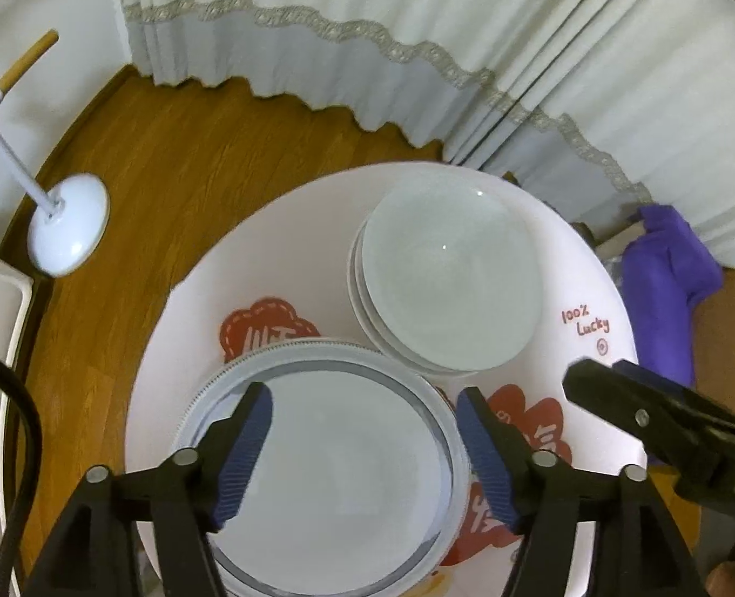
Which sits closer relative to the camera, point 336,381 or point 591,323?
point 336,381

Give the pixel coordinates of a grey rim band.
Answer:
[366, 371]

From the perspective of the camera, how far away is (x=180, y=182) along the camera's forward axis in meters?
1.02

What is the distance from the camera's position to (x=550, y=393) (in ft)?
1.04

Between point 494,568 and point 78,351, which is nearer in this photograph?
point 494,568

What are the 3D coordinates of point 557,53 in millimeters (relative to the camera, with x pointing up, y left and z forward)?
(684, -537, 637)

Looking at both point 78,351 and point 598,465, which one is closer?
point 598,465

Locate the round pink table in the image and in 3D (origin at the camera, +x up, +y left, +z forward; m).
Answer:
(183, 338), at (-0.033, 0.150, 0.246)

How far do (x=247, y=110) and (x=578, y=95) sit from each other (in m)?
1.23

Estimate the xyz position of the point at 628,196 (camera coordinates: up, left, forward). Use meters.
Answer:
(0.438, -1.129, 1.072)

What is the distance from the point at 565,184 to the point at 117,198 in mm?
1786

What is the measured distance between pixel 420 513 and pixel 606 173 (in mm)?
1398

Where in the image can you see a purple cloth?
(669,284)

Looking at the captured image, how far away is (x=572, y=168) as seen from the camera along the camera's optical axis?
1.10 metres

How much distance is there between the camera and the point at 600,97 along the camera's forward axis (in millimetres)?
726

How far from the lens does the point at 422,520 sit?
0.721 ft

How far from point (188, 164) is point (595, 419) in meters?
1.35

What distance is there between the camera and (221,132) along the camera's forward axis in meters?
1.11

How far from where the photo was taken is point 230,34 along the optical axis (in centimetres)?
87.0

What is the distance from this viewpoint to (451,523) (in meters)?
0.21
